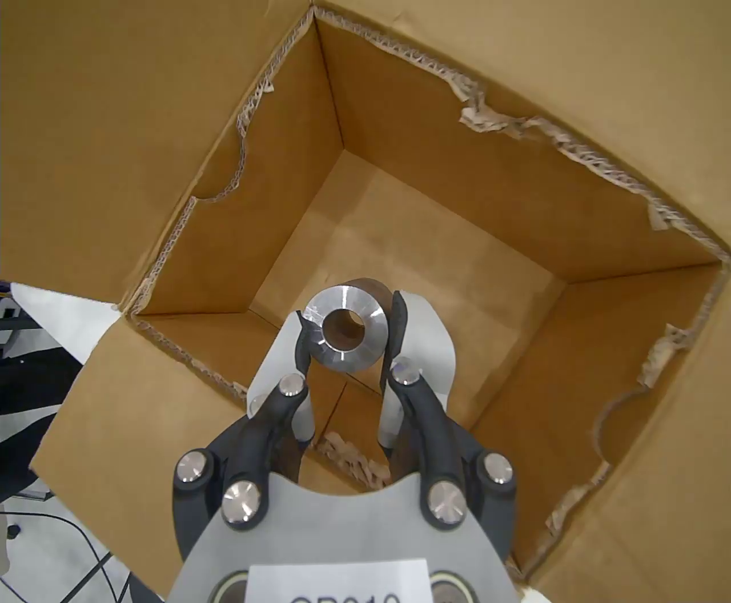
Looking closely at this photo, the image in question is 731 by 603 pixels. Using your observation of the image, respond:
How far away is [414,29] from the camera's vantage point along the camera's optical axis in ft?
0.508

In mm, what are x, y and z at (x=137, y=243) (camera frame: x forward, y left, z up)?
(165, 135, 33)

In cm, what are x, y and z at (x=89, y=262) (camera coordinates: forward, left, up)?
(14.8, 15.1, 2.0)

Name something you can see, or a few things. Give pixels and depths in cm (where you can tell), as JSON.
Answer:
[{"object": "short metal cylinder", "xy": [344, 330]}, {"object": "bare box floor", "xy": [423, 250], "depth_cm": 31.3}]

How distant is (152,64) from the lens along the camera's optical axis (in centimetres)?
12.1

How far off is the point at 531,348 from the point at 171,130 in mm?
356

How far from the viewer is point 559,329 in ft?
0.894

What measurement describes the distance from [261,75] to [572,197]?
22.0 centimetres

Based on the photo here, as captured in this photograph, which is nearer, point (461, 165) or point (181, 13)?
point (181, 13)

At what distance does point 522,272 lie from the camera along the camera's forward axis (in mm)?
303

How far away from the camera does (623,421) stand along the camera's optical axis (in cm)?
16.0

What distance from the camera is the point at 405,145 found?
0.247 metres

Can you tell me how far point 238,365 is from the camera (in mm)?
203

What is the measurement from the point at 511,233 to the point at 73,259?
13.48 inches

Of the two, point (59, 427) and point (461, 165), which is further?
point (461, 165)

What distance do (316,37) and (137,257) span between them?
0.189m

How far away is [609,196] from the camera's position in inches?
6.39
